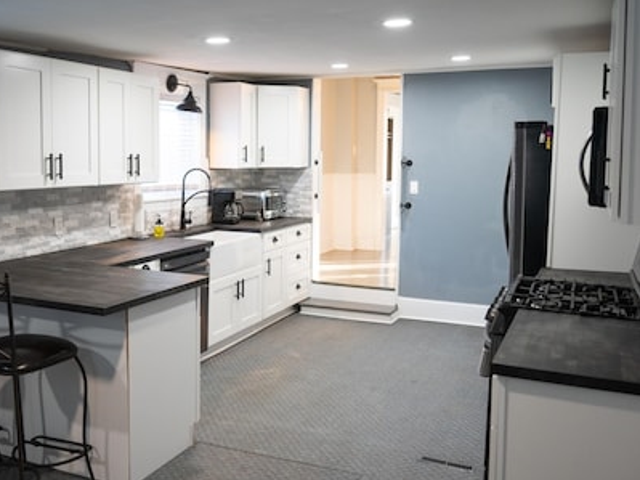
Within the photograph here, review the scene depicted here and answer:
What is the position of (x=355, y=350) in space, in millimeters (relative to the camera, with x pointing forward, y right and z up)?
(5552, 263, -849)

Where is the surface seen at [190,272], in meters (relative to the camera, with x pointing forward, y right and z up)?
(4.75, -0.88, -0.22)

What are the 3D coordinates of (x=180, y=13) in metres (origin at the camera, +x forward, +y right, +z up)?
(3.29, -0.66, 1.08)

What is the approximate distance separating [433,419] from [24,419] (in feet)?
7.40

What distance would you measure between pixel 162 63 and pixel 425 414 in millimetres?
3155

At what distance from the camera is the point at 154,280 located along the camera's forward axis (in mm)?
3461

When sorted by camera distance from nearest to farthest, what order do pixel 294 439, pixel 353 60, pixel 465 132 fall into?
pixel 294 439, pixel 353 60, pixel 465 132

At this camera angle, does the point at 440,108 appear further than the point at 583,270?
Yes

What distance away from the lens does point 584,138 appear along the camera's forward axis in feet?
14.5

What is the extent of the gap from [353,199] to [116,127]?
5243mm

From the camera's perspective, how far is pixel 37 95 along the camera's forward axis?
12.6 feet

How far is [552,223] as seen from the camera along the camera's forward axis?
454 centimetres

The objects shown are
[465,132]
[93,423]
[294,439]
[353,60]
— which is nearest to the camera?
[93,423]

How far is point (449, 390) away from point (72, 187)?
2750mm

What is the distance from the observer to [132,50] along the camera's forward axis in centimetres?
452

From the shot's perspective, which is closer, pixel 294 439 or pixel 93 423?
pixel 93 423

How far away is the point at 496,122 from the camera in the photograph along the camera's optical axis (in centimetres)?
609

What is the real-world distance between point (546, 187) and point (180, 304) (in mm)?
2655

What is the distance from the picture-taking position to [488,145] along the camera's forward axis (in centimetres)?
615

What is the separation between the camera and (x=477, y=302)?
636 centimetres

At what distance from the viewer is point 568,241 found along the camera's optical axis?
14.8ft

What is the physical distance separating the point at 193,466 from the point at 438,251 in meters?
3.51

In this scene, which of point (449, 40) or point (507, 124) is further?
point (507, 124)
